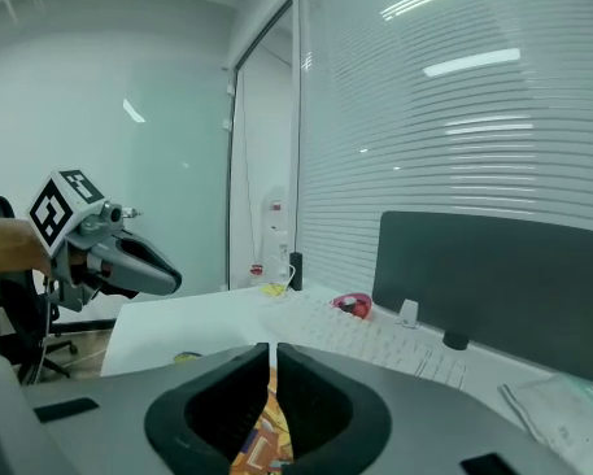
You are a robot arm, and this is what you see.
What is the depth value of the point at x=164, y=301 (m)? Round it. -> Around 0.4 meters
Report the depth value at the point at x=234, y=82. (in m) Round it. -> Around 1.4 meters
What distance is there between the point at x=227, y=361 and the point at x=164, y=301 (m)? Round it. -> Around 0.5 meters
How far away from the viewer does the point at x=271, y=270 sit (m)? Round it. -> Around 2.0 meters
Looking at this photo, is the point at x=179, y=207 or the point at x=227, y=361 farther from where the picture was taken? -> The point at x=179, y=207
